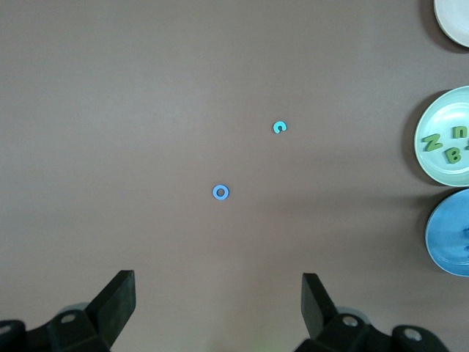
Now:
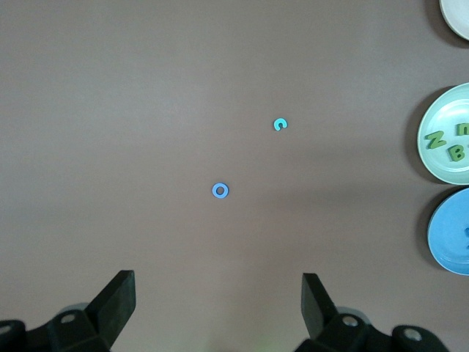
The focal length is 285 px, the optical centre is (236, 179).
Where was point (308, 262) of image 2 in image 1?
[309, 264]
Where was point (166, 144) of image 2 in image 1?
[168, 146]
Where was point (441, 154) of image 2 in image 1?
[438, 156]
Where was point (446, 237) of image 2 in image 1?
[444, 239]
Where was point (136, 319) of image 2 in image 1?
[137, 320]
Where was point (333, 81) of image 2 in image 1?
[331, 84]
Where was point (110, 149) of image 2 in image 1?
[112, 152]
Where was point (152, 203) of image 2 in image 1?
[154, 205]
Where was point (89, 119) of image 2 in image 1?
[92, 122]
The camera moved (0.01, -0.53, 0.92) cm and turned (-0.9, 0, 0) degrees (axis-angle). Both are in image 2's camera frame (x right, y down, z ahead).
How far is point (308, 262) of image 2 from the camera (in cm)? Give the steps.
Match in image 1: (309, 264)
Lens distortion: small
Corrected for the turn = (309, 264) rotated by (0.9, 0, 0) degrees = (309, 259)
Disparity in y = 259 - 262 = -3 px, too small to triangulate
Depth by eye ≈ 63.0 cm
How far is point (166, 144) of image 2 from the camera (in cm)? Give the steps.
Match in image 1: (168, 146)
Lens distortion: small
Corrected for the turn = (168, 146) rotated by (0.9, 0, 0) degrees = (168, 141)
Disparity in y = 141 - 144 = -3 px, too small to triangulate
Depth by eye ≈ 58.8 cm
